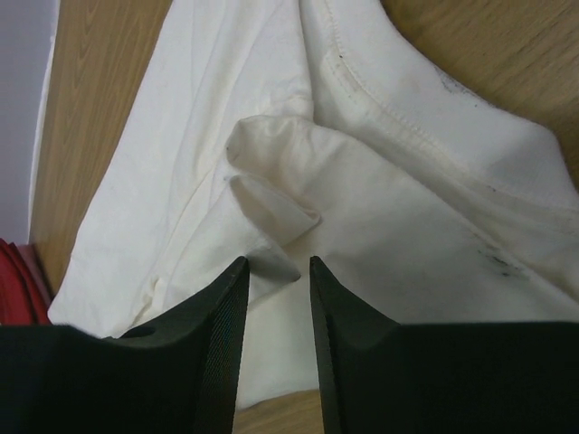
In camera coordinates, point <546, 160> has a depth of 0.096m.
As the crow flies, point <145, 179> to point <553, 78> is 0.261m.
The z-distance from the camera to point <460, 22> is 0.114m.
From where the picture was taken, point <145, 179> is about 0.279m away.
